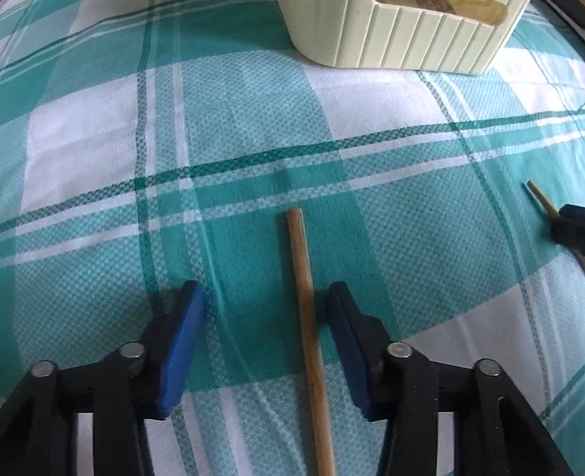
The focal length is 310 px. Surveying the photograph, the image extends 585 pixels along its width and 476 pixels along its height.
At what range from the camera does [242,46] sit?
0.559ft

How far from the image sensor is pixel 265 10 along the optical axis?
18.6 cm

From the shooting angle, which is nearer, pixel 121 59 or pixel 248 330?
pixel 248 330

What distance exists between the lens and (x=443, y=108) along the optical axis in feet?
0.55

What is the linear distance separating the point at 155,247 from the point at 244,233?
40 mm

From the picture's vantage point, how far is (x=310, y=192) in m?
0.14

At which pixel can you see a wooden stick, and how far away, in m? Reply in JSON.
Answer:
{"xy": [309, 331], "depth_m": 0.121}

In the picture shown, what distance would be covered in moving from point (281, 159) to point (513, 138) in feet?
0.53

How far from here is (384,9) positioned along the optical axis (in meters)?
0.13

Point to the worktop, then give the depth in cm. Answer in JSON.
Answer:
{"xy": [88, 138], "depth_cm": 14.2}

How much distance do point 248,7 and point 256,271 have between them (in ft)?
0.63

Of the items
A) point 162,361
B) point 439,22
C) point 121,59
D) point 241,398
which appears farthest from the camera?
point 121,59

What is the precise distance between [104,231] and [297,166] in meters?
0.10

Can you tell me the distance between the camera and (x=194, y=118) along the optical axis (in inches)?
5.89

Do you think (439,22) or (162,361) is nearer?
(162,361)

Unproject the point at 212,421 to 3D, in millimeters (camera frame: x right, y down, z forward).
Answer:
(-30, 74, 107)

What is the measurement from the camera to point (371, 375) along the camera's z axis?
0.07 m

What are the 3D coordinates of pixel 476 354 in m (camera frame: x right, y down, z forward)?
(0.087, 0.056, 0.122)

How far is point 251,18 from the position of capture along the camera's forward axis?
0.596ft
